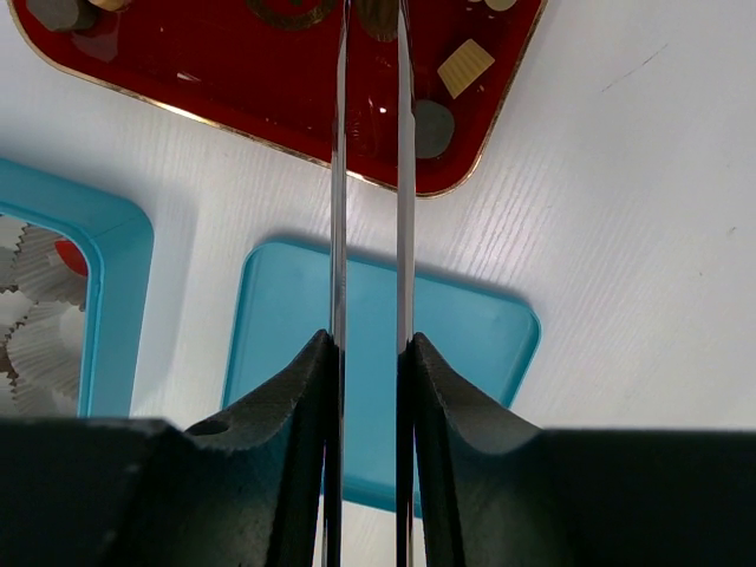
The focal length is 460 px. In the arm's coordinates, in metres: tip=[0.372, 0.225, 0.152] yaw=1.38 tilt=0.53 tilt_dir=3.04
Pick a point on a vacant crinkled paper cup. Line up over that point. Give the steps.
Vacant crinkled paper cup: at (45, 345)
Spot straight below the gripper: (387, 238)
Offset right in the image ≈ -0.220 m
Offset up in the image ≈ -0.073 m
Image right, in the arm's axes = (cos(yaw), sin(yaw)) = (cos(1.38), sin(1.38)) = (0.190, 0.982)
Image up, in the arm's axes = (-sin(yaw), cos(yaw)) = (-0.982, 0.190)
Move = offset right × image right + offset up × image up = -0.220 × (0.190, 0.982) + (-0.073) × (-0.982, 0.190) = (0.030, -0.230) m
Goal = tip + move = (0.372, 0.225) + (0.030, -0.230) = (0.402, -0.005) m
Length of the move = √(0.030² + (-0.230)²) = 0.232 m
Already lined up (within 0.02 m)? 0.232 ≥ 0.02, so no
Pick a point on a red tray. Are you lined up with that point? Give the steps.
Red tray: at (203, 59)
Spot straight below the gripper: (387, 238)
Offset right in the image ≈ -0.096 m
Offset up in the image ≈ 0.095 m
Image right, in the arm's axes = (cos(yaw), sin(yaw)) = (cos(1.38), sin(1.38)) = (0.190, 0.982)
Image up, in the arm's axes = (-sin(yaw), cos(yaw)) = (-0.982, 0.190)
Move = offset right × image right + offset up × image up = -0.096 × (0.190, 0.982) + 0.095 × (-0.982, 0.190) = (-0.112, -0.076) m
Goal = tip + move = (0.372, 0.225) + (-0.112, -0.076) = (0.260, 0.149) m
Length of the move = √((-0.112)² + (-0.076)²) = 0.135 m
Lined up (within 0.02 m)? 0.135 ≥ 0.02, so no
